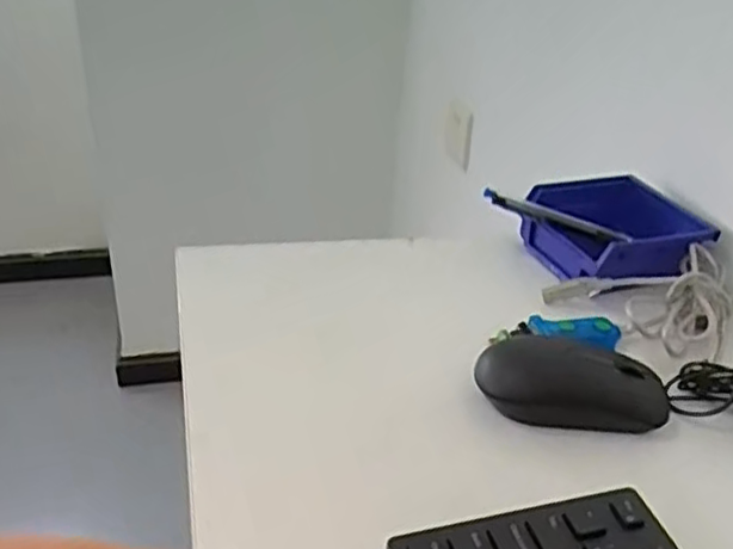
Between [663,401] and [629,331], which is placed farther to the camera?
[629,331]

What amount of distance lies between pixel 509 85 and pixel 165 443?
1.055m

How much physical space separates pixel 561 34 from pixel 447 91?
0.556 ft

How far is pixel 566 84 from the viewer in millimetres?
1080

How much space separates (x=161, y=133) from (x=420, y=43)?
442 mm

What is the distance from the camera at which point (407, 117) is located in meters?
1.264

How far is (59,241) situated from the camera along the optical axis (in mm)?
1742

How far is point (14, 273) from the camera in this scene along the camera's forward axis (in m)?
1.796

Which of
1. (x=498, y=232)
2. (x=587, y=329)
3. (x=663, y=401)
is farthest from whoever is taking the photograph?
(x=498, y=232)

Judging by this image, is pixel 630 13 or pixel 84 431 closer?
pixel 630 13

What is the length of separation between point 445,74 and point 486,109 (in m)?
0.073

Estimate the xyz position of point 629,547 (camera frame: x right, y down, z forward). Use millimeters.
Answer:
(118, 122, 350)

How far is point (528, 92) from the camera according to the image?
1.081m

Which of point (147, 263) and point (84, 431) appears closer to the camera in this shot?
point (147, 263)

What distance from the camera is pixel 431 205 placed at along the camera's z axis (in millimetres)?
1330

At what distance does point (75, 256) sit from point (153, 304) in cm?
49.2

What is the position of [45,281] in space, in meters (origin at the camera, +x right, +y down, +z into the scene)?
(-0.753, 0.015, 1.835)

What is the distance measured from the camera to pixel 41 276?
1.830 m

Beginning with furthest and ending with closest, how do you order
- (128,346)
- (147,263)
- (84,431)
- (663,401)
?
(84,431) > (128,346) > (147,263) > (663,401)

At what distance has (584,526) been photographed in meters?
0.358

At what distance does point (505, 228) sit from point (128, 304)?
952mm

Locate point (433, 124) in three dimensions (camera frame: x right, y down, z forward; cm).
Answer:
(10.1, -22.4, 116.9)

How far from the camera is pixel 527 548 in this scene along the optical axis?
34.7cm
